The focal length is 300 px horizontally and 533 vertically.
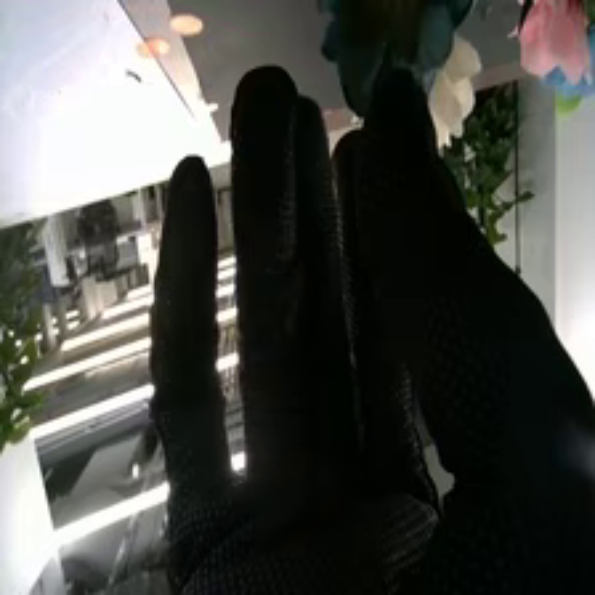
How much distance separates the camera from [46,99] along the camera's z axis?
0.154 metres

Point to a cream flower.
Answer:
(455,91)

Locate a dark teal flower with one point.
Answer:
[359, 46]

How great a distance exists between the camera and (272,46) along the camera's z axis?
14.9 cm

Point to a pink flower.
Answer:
(548, 33)
